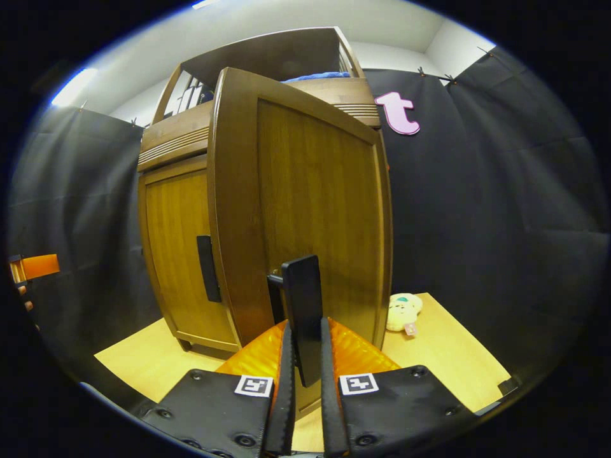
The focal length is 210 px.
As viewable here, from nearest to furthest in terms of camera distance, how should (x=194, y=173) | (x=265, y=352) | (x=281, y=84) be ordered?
(x=265, y=352), (x=281, y=84), (x=194, y=173)

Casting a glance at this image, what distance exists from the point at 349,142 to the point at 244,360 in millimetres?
275

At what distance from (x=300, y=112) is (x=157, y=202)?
1.231 ft

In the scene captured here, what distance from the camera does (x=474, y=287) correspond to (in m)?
0.697

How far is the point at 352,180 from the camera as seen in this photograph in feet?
0.810

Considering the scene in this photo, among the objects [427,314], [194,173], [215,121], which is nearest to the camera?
[215,121]

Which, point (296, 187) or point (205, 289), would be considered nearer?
point (296, 187)

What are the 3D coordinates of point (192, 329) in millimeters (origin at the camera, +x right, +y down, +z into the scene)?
(-296, 298, 413)

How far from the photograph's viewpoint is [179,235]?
363mm

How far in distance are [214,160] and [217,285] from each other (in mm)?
301

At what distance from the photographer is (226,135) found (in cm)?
12.4

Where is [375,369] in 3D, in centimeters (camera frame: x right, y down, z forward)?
(3.4, 7.5, 7.0)

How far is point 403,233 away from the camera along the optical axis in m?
0.814

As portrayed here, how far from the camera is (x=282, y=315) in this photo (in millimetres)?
159

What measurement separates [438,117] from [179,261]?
3.949ft

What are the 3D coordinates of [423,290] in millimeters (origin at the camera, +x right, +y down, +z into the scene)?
(560, 326, 810)

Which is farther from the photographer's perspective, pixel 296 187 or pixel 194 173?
pixel 194 173

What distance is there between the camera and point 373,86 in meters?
0.761

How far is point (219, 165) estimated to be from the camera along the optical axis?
122 mm

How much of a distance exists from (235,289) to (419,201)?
2.841ft

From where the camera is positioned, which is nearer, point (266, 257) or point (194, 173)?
point (266, 257)

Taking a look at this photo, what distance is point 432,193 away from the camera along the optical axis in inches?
29.86

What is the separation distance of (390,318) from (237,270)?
0.646 metres
